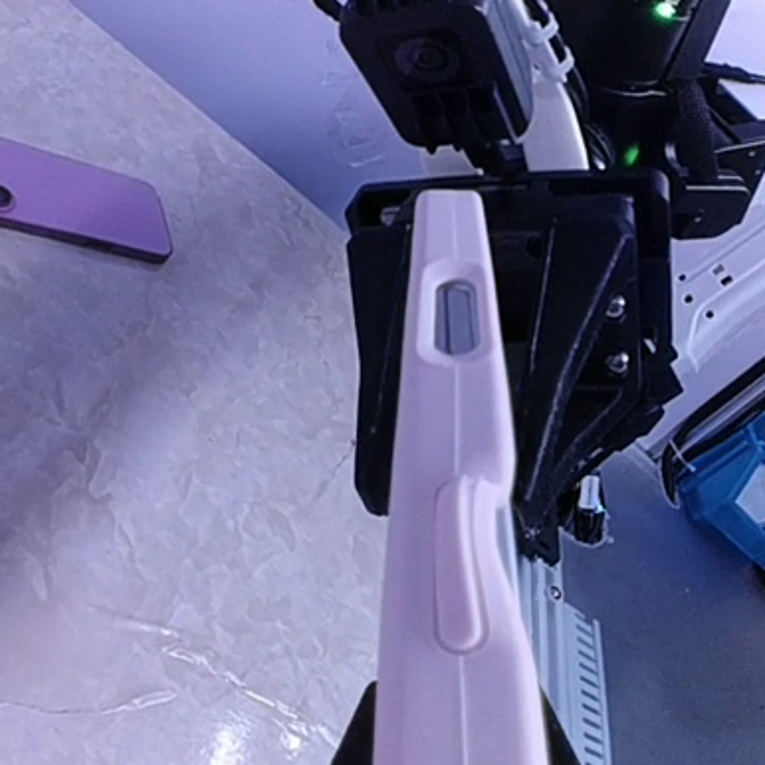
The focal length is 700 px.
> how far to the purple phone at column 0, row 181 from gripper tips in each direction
Looks like 0.240 metres left, 0.033 metres up and 0.269 metres forward.
